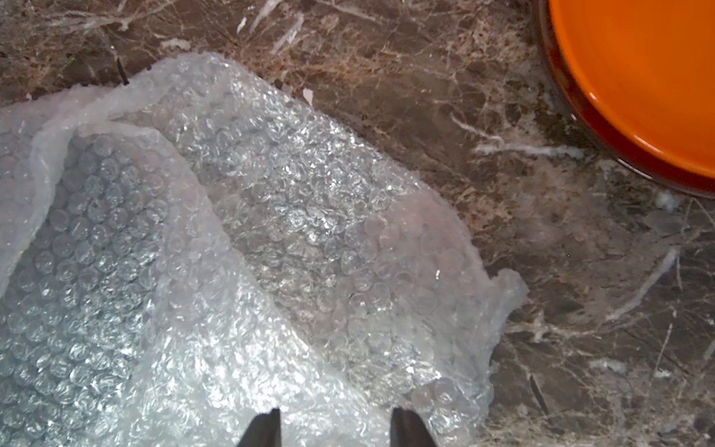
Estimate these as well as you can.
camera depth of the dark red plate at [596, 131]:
16.7cm.
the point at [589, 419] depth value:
18.2cm.
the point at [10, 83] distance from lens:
19.4cm.
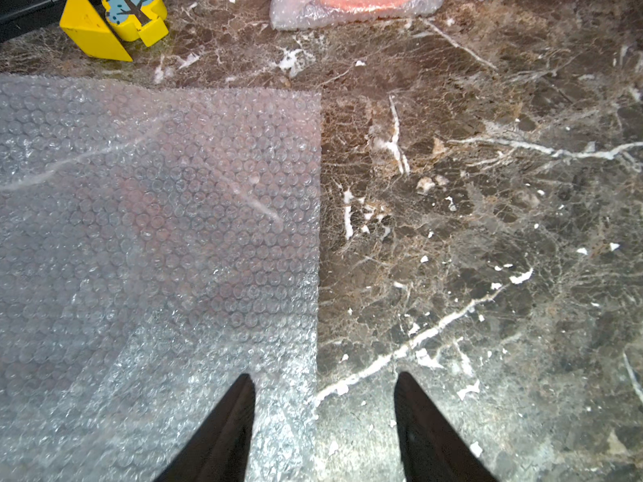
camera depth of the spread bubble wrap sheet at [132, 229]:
21.3cm.
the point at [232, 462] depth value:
8.0cm.
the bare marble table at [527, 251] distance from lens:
22.2cm.
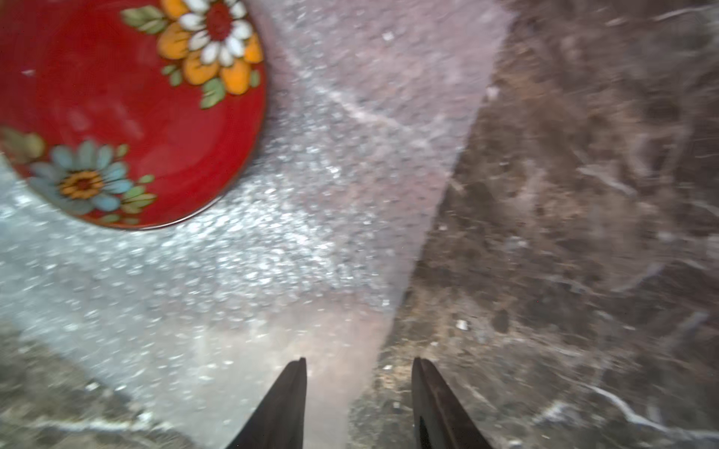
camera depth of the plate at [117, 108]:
15.7cm.
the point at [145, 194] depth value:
15.5cm.
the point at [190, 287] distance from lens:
16.9cm.
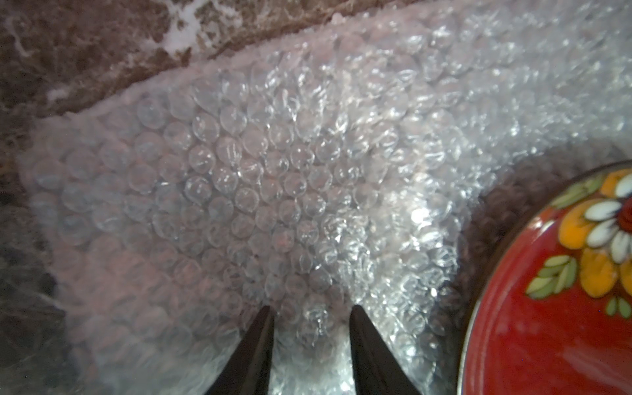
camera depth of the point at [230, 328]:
9.7cm.
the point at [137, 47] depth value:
9.2cm.
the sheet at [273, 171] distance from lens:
9.6cm.
